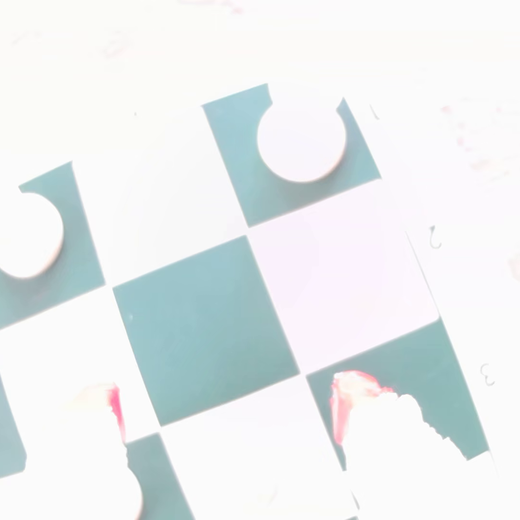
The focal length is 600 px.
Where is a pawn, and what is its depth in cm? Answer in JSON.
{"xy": [301, 127], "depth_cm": 14.5}
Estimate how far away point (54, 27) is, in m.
0.160
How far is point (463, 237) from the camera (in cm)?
14.8
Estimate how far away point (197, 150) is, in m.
0.152
